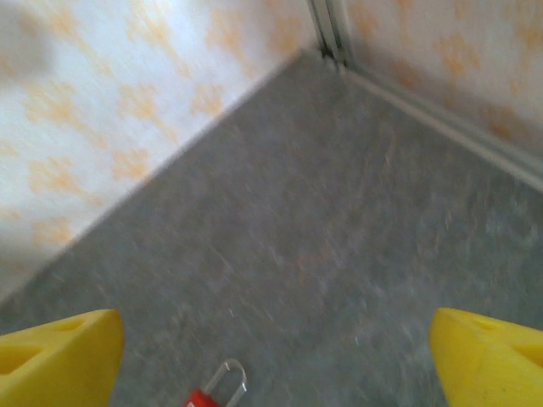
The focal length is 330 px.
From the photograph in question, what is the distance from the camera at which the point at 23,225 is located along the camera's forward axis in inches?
17.02

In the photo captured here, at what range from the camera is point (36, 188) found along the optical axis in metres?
0.413

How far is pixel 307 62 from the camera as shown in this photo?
0.481 meters

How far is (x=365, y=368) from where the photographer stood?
277mm

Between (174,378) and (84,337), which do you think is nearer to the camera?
(84,337)

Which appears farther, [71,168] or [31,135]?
[71,168]

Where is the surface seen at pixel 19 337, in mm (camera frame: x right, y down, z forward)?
(-57, 31, 74)

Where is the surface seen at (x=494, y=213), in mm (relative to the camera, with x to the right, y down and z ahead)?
(198, 11, 296)

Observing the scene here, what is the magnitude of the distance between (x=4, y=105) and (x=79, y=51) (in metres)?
0.095

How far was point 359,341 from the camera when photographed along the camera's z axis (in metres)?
0.288

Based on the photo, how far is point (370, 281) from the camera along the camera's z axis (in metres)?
0.308

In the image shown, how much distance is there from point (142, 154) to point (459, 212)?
39.9 centimetres

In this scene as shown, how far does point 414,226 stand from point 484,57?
0.178 metres

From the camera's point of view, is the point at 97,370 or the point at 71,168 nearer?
the point at 97,370

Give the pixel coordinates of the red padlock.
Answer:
(204,398)

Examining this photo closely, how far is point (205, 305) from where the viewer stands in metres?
0.358

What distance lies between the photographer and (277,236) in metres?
0.366

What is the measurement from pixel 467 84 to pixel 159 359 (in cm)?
44.5
